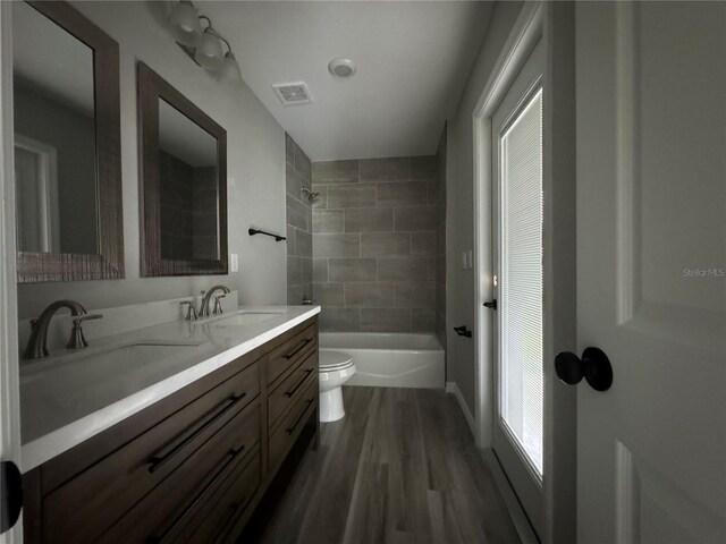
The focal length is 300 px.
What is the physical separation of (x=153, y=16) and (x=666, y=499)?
2.13 m

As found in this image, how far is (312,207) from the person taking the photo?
3578 millimetres

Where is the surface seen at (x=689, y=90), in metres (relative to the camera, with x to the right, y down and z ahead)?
(0.42, -0.23, 0.39)

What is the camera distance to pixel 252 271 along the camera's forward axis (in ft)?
7.00

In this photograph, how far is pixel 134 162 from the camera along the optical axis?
1.21 metres

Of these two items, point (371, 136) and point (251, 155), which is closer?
point (251, 155)

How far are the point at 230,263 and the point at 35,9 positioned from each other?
1.22 meters

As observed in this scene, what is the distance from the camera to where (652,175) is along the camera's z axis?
448 mm

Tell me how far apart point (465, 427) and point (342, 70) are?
2.44 metres

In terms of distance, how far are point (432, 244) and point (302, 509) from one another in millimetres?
2753

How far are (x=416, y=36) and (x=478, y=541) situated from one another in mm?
2354

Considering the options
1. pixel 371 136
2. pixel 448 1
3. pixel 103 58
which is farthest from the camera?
pixel 371 136

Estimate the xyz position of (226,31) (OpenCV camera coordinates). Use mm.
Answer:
(-714, -1259, 1585)

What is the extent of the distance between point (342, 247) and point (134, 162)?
247 centimetres

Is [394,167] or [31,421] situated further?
[394,167]

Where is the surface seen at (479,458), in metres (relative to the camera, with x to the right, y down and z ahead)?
(0.65, 1.05, 1.71)

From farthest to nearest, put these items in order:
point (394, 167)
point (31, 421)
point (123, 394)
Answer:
point (394, 167) > point (123, 394) > point (31, 421)

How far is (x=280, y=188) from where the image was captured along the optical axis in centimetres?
265

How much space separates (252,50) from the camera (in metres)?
1.72

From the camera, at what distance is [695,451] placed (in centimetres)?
37

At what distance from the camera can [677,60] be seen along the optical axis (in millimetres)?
405

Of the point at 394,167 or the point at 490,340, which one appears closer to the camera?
the point at 490,340

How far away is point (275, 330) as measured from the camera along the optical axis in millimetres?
1156
